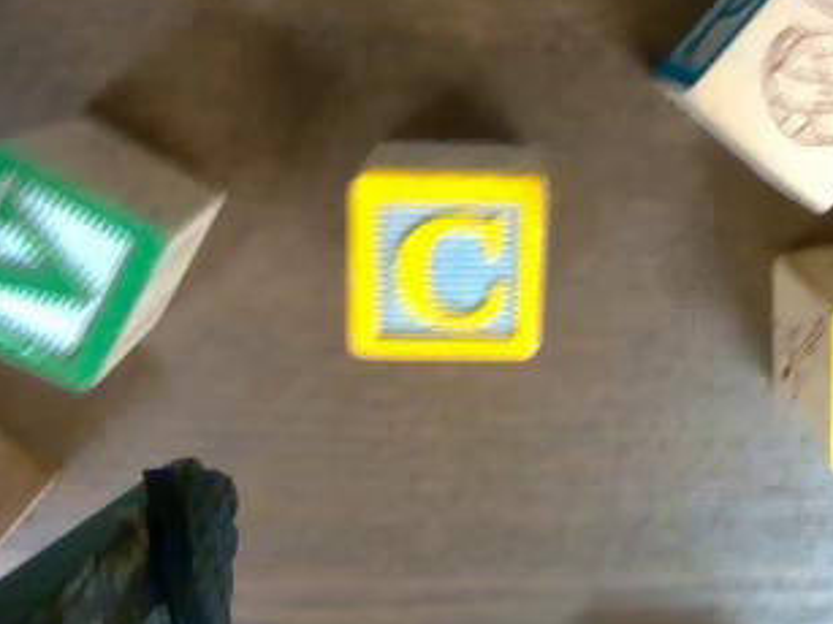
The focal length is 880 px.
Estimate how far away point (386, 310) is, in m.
0.137
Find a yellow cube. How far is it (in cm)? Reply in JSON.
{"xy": [446, 202], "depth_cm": 13.4}
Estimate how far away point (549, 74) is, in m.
0.162
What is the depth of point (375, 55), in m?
0.159
